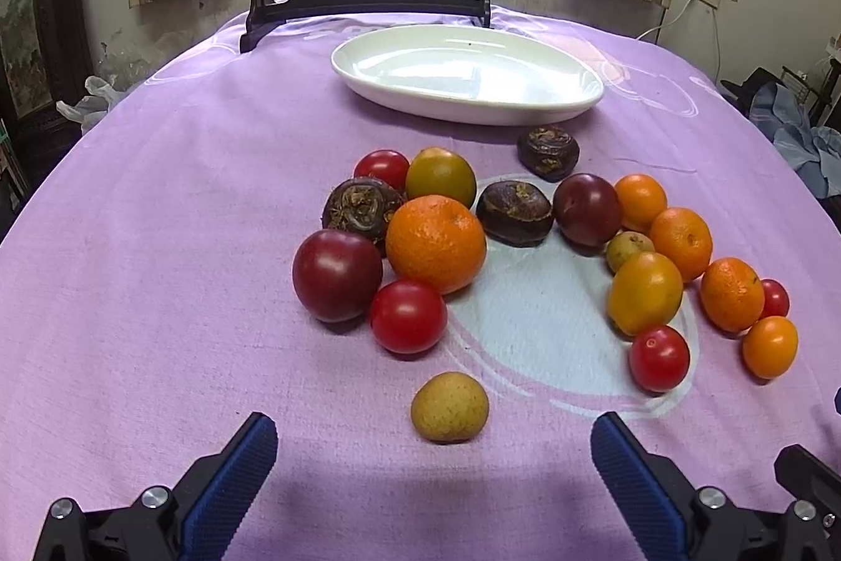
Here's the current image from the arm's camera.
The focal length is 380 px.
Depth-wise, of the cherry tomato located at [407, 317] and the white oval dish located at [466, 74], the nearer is the cherry tomato.
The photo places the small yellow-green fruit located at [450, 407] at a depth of thirteen centimetres.
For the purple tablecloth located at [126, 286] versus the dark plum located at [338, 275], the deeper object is the purple tablecloth.
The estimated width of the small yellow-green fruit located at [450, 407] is three centimetres.
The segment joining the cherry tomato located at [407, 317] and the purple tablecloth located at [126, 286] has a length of seventeen centimetres.
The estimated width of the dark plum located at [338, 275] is four centimetres.
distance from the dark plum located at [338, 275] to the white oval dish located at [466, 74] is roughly thirty centimetres
